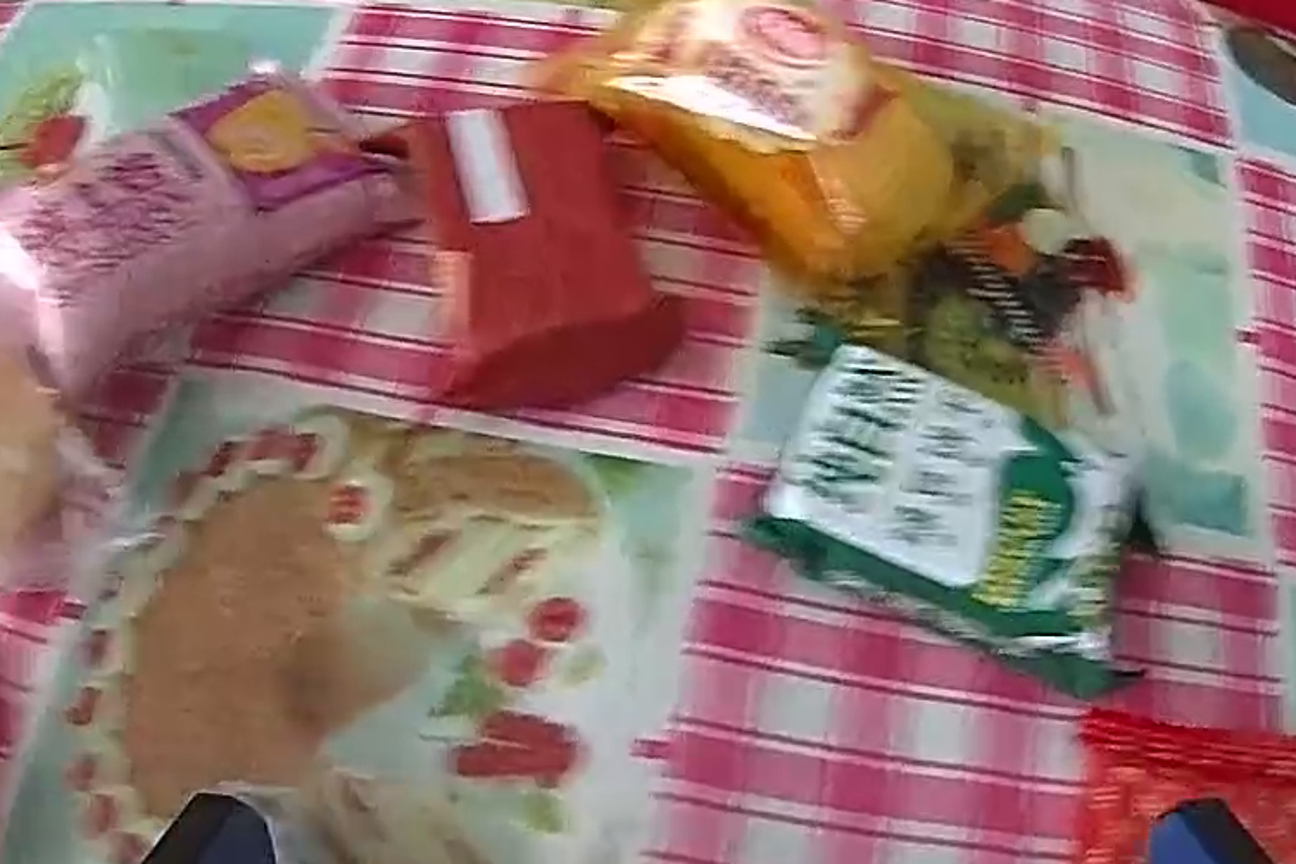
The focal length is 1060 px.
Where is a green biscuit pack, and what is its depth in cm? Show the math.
Position in the image: (922, 494)
Endpoints: (792, 436), (1114, 583)
Apparent size = √((1114 - 792)² + (583 - 436)²) = 354 px
Physical size ≈ 6.3 cm
Distance = focal length · physical size / apparent size = 1060 · 6.3 / 354 = 18.9 cm
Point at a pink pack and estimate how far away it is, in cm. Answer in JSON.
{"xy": [183, 212], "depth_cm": 18.5}
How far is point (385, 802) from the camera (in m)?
0.175
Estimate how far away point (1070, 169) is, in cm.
25.2
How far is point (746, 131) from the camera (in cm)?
20.4
